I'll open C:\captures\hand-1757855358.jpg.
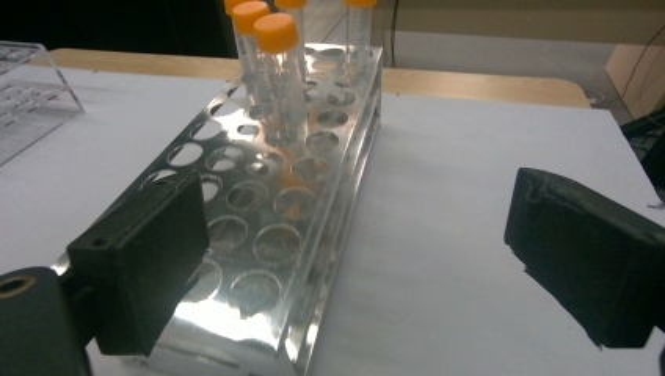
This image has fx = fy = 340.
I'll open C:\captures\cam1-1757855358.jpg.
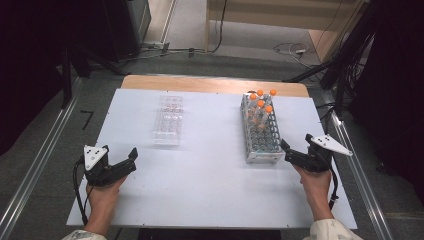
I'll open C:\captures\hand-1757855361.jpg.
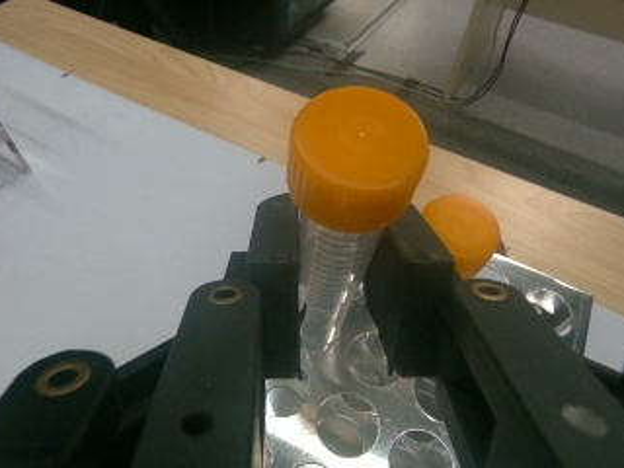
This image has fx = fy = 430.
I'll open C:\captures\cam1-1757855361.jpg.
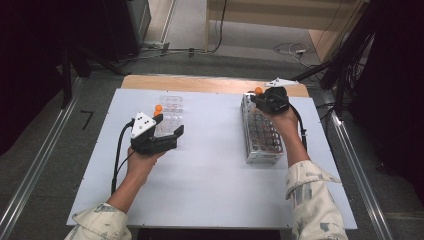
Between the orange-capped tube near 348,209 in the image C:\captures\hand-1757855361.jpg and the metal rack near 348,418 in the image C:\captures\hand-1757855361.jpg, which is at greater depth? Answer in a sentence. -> Depth comparison of the orange-capped tube near 348,209 in the image C:\captures\hand-1757855361.jpg and the metal rack near 348,418 in the image C:\captures\hand-1757855361.jpg: the farther is the metal rack.
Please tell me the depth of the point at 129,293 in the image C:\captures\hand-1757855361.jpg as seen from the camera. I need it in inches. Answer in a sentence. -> In camera coordinates, the point at 129,293 in the image C:\captures\hand-1757855361.jpg has a depth of 9.2 in.
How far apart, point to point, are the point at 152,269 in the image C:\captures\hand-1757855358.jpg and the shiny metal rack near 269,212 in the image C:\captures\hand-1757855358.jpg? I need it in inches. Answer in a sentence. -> The straight-line distance between the point at 152,269 in the image C:\captures\hand-1757855358.jpg and the shiny metal rack near 269,212 in the image C:\captures\hand-1757855358.jpg is 3.3 in.
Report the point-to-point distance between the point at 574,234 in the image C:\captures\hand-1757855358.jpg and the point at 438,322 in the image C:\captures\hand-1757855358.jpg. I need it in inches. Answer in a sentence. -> The distance separating the point at 574,234 in the image C:\captures\hand-1757855358.jpg and the point at 438,322 in the image C:\captures\hand-1757855358.jpg is roughly 5.1 in.
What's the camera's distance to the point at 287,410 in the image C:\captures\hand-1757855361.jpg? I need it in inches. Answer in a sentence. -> The range from the camera to the point at 287,410 in the image C:\captures\hand-1757855361.jpg is 5.2 in.
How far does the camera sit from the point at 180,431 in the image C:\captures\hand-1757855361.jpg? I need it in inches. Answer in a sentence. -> By my estimate, the point at 180,431 in the image C:\captures\hand-1757855361.jpg is 1.8 in from the camera.
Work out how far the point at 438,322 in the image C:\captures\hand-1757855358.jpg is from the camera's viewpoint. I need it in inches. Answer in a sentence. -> The camera sees the point at 438,322 in the image C:\captures\hand-1757855358.jpg at a depth of 7.4 in.
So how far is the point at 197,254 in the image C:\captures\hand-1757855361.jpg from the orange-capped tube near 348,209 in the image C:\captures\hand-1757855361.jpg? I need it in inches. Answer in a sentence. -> The 3D distance between the point at 197,254 in the image C:\captures\hand-1757855361.jpg and the orange-capped tube near 348,209 in the image C:\captures\hand-1757855361.jpg comes to 8.1 in.
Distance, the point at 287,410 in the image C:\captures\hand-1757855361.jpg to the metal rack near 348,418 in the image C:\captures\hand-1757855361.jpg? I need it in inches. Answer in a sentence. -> The straight-line distance between the point at 287,410 in the image C:\captures\hand-1757855361.jpg and the metal rack near 348,418 in the image C:\captures\hand-1757855361.jpg is 0.7 in.
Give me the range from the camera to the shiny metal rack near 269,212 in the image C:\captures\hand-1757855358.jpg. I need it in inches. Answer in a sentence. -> The shiny metal rack near 269,212 in the image C:\captures\hand-1757855358.jpg has a depth from the camera of 6.0 in.
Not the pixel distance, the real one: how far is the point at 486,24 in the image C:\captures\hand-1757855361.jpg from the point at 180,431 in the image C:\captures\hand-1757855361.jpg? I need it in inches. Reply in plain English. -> Straight-line distance, the point at 486,24 in the image C:\captures\hand-1757855361.jpg to the point at 180,431 in the image C:\captures\hand-1757855361.jpg: 62.2 in.
